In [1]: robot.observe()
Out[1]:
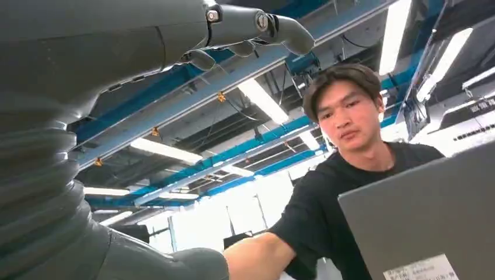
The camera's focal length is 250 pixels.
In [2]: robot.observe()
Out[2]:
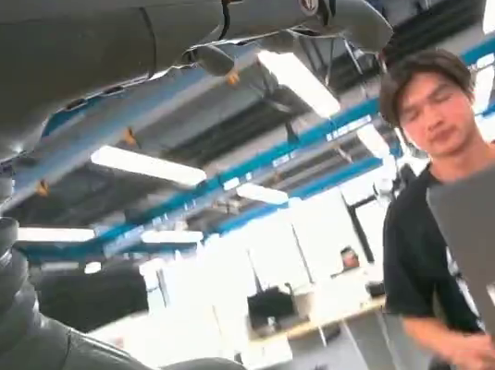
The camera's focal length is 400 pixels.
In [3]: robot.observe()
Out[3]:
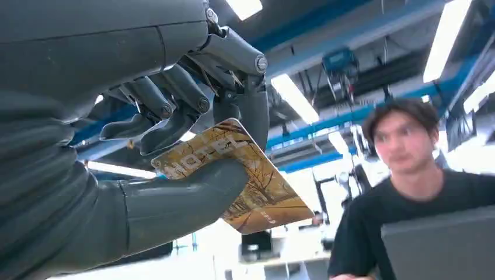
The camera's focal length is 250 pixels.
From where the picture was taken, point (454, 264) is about 242 millimeters away.
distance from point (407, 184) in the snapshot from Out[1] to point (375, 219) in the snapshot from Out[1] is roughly 53 millimeters
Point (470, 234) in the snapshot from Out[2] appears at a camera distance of 314 millimeters.
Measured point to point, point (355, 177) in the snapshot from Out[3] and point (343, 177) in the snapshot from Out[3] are 80 millimeters apart.
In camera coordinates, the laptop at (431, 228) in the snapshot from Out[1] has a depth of 269 millimeters.
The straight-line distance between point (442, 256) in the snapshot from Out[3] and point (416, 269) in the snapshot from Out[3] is 28 millimeters.
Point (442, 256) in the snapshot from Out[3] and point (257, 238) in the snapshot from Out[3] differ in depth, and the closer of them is point (442, 256) in the snapshot from Out[3].
